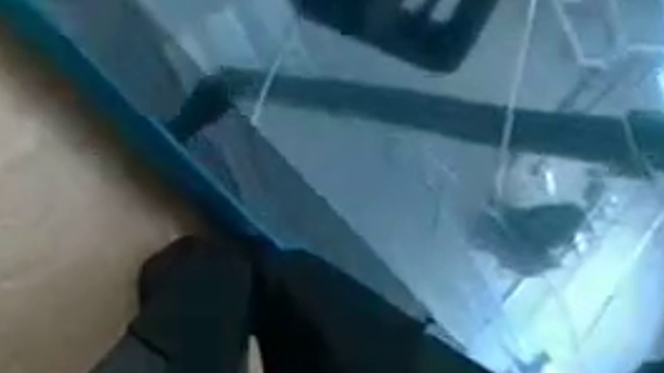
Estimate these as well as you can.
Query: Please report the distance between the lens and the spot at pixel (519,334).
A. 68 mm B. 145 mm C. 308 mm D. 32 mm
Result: B
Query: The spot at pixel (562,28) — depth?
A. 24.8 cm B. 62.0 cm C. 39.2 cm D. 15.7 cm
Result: D
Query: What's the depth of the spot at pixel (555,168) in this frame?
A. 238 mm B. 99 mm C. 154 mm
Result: C
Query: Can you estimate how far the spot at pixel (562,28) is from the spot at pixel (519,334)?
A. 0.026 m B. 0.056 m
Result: B
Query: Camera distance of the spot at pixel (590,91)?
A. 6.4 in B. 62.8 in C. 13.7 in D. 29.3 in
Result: A
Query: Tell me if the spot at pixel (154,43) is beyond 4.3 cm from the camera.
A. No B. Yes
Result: B
